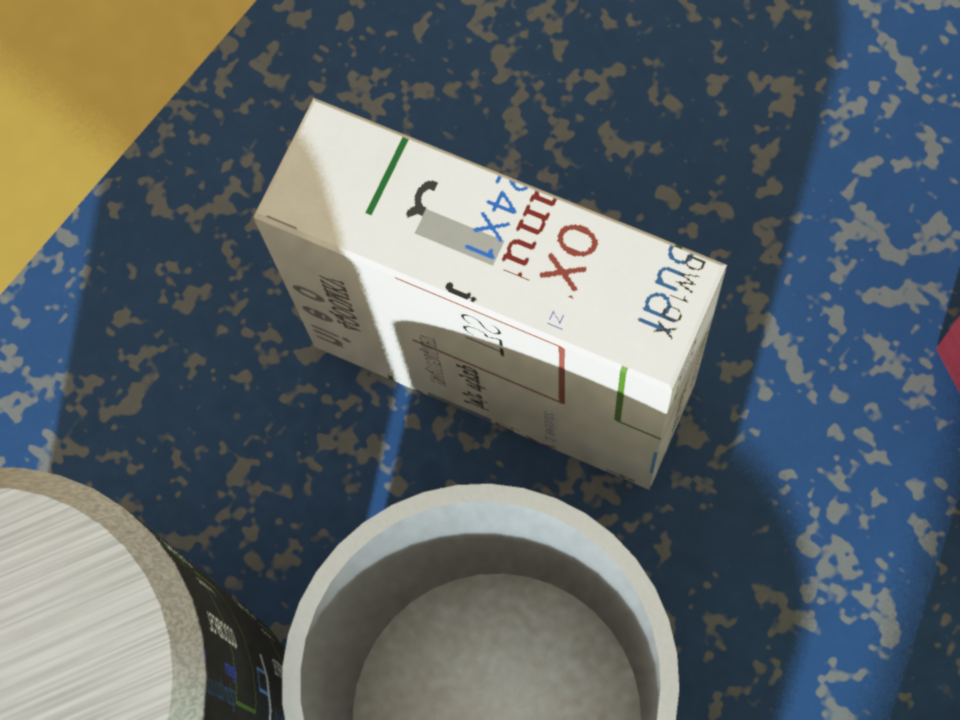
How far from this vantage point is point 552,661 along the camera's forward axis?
0.37 metres

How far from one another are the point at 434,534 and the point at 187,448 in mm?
88

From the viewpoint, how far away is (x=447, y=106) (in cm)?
41.3

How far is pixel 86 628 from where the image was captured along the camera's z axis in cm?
26.1

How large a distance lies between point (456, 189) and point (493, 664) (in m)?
0.11

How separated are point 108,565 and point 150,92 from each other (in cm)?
121.2

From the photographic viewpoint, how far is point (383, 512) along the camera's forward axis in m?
0.30

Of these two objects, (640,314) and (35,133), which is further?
(35,133)

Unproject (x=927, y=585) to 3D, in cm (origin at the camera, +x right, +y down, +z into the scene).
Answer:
(9.4, 4.7, 37.9)

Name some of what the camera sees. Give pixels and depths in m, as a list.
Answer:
- box (489, 291): 0.313 m

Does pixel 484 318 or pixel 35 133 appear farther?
pixel 35 133

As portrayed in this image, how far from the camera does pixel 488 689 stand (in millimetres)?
373

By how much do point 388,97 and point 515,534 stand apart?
0.13m

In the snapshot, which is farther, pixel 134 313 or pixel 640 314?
pixel 134 313

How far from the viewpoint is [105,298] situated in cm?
40.4

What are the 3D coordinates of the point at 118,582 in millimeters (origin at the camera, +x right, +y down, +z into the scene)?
(-53, 32, 263)

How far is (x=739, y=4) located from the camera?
417mm

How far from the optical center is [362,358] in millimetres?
388
